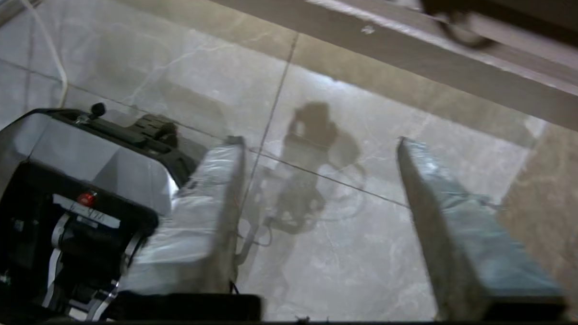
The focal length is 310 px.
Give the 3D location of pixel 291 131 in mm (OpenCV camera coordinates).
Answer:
(6, -66, 679)

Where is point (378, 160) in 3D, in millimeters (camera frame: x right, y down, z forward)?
(192, -4, 666)

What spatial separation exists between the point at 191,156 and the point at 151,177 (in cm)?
23.1

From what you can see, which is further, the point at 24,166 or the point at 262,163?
the point at 262,163

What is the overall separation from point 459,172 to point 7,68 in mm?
1058

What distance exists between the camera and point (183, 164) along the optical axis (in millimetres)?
559

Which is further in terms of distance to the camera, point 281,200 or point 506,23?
point 281,200

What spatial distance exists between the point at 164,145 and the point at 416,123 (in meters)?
0.497

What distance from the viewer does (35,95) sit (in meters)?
0.762

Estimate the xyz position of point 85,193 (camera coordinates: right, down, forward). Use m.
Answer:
(-0.345, 0.052, 0.534)

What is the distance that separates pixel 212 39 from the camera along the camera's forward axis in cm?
65.7

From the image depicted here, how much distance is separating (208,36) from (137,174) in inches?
12.95

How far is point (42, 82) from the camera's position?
75.0cm

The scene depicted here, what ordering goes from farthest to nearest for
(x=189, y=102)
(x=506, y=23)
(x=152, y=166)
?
(x=189, y=102) → (x=152, y=166) → (x=506, y=23)

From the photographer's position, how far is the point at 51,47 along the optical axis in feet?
2.376

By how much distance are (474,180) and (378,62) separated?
1.055 ft

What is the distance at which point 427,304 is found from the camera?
74.2cm

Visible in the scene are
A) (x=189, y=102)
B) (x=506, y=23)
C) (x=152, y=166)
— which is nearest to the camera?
(x=506, y=23)

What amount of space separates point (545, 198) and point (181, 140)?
0.780 m

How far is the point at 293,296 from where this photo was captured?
0.785m

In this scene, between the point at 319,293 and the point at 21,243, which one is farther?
the point at 319,293

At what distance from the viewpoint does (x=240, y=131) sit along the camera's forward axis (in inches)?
27.89

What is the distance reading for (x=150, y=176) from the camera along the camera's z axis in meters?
0.505
